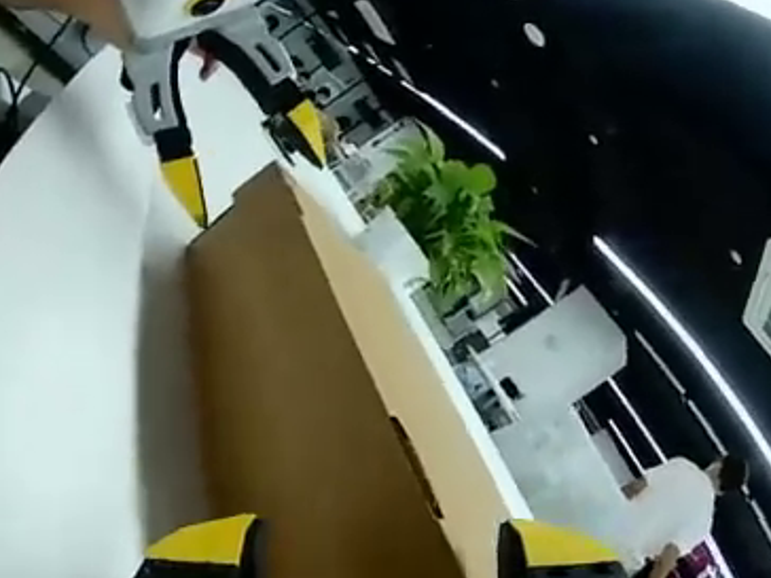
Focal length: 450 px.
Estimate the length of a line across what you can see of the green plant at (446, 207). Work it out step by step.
Real span ≈ 35.7 cm
Endpoints: (403, 144), (501, 285)
Span in pixels = √((501 - 403)² + (285 - 144)²) = 172 px
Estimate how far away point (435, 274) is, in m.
0.844
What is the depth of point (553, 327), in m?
5.122
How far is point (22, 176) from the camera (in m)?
0.175
